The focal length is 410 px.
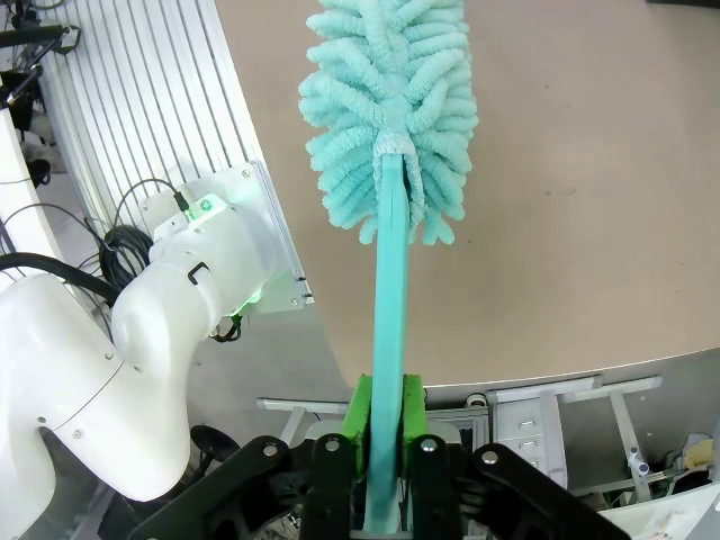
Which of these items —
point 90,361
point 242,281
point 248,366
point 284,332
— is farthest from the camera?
point 248,366

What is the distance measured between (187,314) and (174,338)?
36 millimetres

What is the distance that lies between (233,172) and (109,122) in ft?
0.864

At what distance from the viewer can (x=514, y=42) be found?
0.932 feet

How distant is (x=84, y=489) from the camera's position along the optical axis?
84.25 inches

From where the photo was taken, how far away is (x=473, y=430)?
4.858 ft

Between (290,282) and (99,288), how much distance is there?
284mm

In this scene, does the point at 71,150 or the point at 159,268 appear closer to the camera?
the point at 159,268

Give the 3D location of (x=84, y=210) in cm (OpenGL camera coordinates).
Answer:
(-53.6, 13.4, -66.0)

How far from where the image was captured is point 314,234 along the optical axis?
419mm

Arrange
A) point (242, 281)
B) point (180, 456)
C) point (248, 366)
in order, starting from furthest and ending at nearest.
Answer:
point (248, 366), point (242, 281), point (180, 456)

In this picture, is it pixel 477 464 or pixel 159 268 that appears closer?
pixel 477 464

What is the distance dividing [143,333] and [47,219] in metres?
0.447

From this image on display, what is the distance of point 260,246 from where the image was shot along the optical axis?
1.851 ft

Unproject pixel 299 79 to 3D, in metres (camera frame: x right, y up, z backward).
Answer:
(-0.055, 0.185, -0.342)

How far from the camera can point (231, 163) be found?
550 mm

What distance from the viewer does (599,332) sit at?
39.8 centimetres

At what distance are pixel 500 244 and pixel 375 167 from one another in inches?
11.36

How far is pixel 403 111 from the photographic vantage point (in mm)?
125

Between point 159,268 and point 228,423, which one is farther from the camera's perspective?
point 228,423

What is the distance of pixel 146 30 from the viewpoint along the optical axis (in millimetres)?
469

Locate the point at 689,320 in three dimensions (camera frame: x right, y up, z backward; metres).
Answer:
(0.383, -0.047, -0.358)

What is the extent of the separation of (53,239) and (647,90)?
2.894ft
